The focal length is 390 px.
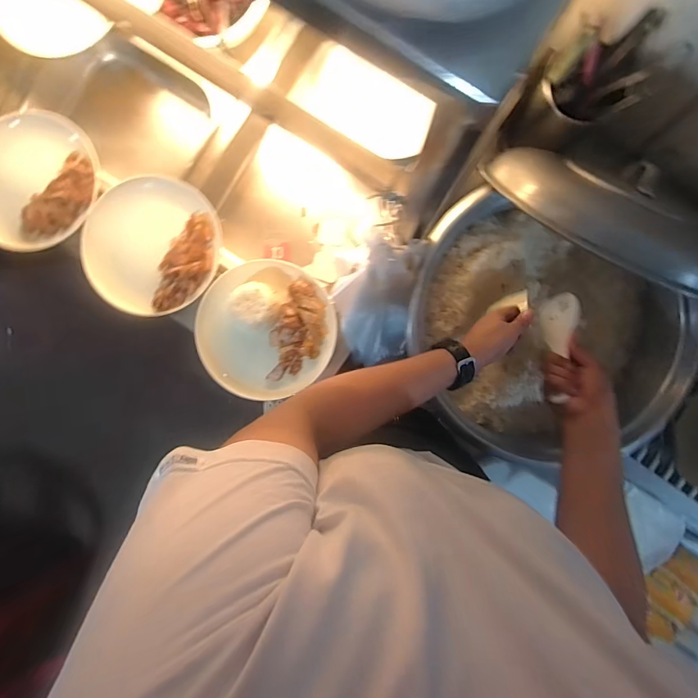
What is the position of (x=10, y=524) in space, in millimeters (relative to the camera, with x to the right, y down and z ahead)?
(-1237, 639, 1442)

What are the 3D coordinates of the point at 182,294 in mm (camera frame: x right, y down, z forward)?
(-271, -89, 645)

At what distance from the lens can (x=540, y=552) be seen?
300 mm

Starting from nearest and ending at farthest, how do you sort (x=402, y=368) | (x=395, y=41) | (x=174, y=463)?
(x=395, y=41)
(x=174, y=463)
(x=402, y=368)

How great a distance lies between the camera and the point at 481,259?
0.592 m

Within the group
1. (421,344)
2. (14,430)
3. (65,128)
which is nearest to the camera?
(421,344)

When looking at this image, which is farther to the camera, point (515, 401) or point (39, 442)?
point (39, 442)

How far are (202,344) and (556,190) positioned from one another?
0.558m

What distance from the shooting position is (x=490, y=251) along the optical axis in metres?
0.591

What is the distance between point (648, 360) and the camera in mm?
641

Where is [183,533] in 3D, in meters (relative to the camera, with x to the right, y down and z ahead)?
(-0.084, 0.093, 0.200)

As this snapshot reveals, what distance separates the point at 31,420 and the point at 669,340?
2.025 meters

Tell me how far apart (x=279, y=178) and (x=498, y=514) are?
3.019 ft

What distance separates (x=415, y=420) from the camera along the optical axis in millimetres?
547

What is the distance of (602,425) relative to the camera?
473 mm

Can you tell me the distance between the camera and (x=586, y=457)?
1.559 feet

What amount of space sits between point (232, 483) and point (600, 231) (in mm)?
463

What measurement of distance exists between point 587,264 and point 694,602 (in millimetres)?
588

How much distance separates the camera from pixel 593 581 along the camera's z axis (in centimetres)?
29.6

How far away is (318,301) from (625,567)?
1.691 ft

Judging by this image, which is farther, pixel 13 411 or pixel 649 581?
pixel 13 411

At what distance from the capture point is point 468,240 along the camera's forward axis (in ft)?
1.962

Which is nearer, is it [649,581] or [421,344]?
[421,344]
